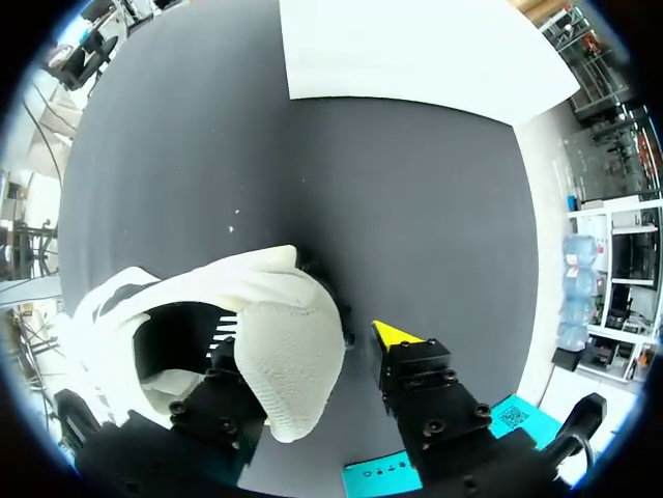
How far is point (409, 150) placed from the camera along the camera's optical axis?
0.18m

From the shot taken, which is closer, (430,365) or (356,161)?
(430,365)

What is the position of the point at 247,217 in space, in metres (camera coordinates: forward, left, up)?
(0.162, 0.067, 0.022)

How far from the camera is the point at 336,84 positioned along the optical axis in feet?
0.50

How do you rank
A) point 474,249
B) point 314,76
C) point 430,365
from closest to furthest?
1. point 430,365
2. point 314,76
3. point 474,249

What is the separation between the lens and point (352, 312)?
17.0 cm

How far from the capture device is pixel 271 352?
65 mm

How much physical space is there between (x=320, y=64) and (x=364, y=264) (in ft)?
0.55

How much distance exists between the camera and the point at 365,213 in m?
0.17

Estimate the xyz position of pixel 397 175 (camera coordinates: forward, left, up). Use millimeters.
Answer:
(177, -55, 59)

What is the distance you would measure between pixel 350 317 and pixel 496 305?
0.17m

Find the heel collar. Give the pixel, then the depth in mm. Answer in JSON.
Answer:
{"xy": [294, 352], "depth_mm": 71}

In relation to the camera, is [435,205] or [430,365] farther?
[435,205]

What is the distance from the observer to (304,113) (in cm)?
16.9

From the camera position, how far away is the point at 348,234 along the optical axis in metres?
0.17

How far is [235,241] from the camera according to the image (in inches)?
6.33

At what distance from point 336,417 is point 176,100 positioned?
37.0 cm

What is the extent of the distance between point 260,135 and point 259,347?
0.547 feet
